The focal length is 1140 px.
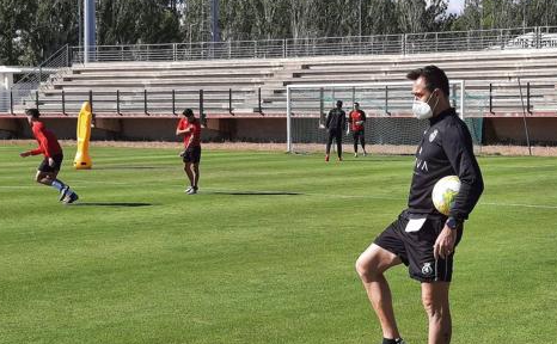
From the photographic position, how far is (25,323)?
9.54m

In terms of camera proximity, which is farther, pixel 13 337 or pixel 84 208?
pixel 84 208

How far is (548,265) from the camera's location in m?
12.4

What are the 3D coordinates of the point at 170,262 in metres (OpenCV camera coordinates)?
(-1.22, 1.02, 12.93)

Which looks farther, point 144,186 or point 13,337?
point 144,186

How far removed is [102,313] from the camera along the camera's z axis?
32.5 ft

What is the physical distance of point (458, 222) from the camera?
6847 mm

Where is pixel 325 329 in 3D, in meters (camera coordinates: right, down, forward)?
(0.38, 1.27, 9.17)

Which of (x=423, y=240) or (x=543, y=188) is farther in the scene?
(x=543, y=188)

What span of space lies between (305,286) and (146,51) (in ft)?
181

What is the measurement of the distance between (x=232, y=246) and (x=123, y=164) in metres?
20.5

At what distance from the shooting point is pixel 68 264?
41.9ft

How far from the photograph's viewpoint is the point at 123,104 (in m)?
54.1

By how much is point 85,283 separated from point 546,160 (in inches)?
1012

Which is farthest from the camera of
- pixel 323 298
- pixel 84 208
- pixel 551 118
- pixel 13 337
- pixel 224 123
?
pixel 224 123

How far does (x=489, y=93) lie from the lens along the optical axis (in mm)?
44146

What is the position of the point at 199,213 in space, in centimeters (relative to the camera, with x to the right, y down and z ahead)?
(-128, 67, 1844)

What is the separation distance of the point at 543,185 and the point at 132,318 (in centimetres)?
1601

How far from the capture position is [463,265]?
12617mm

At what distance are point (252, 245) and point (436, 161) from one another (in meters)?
7.41

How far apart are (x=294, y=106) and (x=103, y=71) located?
50.2 ft

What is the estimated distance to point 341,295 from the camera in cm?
1072

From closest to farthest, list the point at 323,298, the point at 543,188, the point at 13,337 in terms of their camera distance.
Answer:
the point at 13,337, the point at 323,298, the point at 543,188
